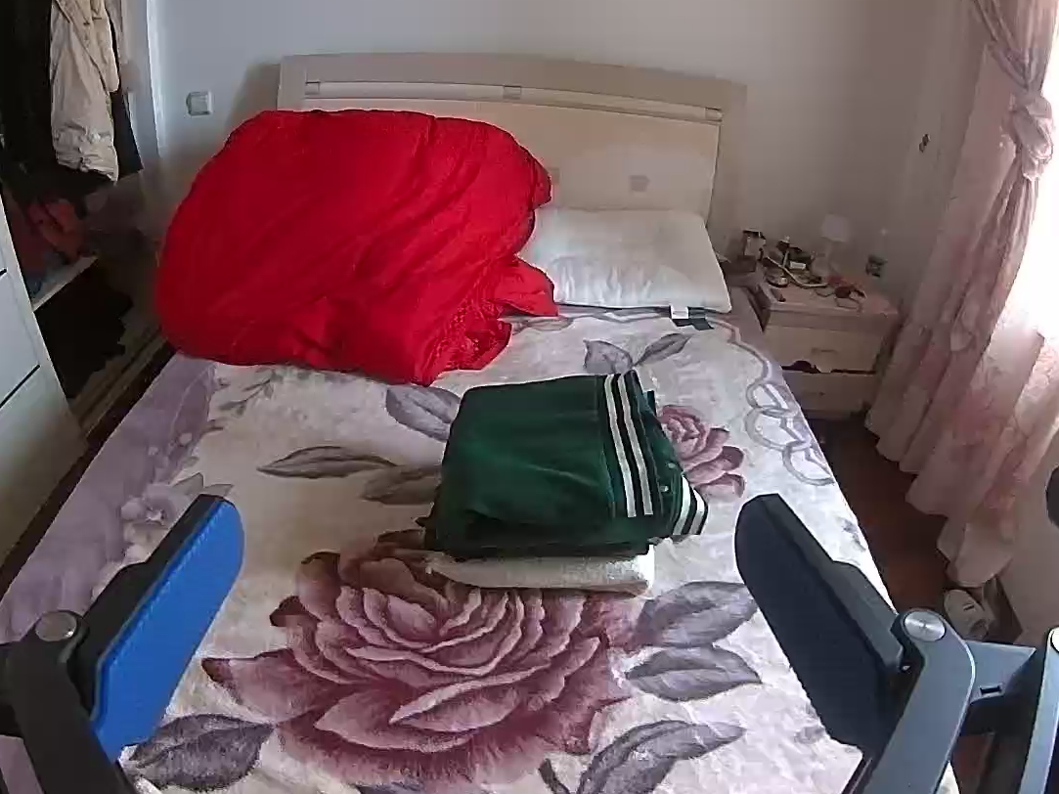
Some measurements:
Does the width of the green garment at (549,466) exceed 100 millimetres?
yes
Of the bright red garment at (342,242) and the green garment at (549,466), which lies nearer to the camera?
the green garment
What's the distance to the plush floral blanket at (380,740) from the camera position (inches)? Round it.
~20 inches
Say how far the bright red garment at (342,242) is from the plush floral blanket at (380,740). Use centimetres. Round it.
~88 centimetres
